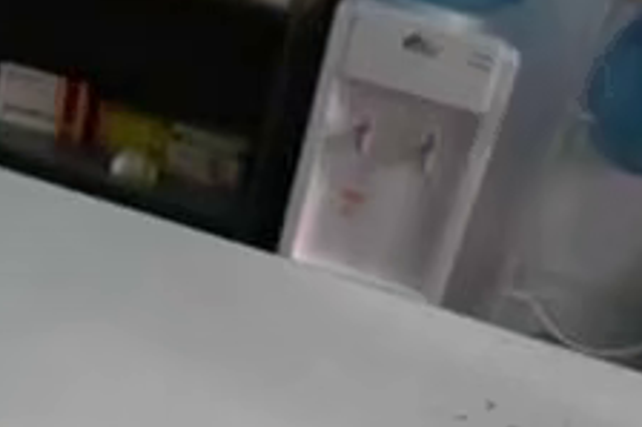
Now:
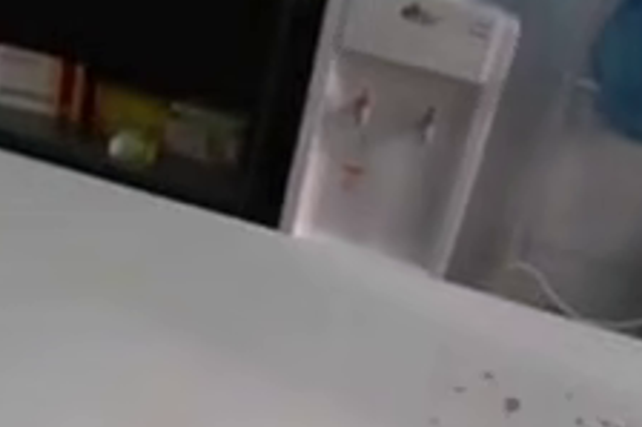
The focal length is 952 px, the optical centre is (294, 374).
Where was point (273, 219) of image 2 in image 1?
[272, 242]
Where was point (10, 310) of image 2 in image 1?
[25, 332]
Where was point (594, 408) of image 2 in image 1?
out of view
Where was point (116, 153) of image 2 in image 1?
[117, 173]
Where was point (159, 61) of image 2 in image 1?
[162, 83]
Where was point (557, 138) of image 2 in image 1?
[554, 168]
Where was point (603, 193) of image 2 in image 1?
[598, 223]
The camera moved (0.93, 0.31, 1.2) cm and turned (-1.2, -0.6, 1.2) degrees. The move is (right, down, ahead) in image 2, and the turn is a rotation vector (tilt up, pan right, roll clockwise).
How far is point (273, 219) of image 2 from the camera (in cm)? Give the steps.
Same point in image 1: (272, 242)
Lens distortion: small
Corrected for the turn = (272, 242) rotated by (1.2, 0.6, -1.2) degrees = (279, 222)
Disparity in x = 279 − 273 = 6 px, too small to triangulate
Depth by eye ≈ 180.7 cm
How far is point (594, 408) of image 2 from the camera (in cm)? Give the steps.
Same point in image 1: out of view, so can't triangulate
Depth by eye ≈ 54.1 cm
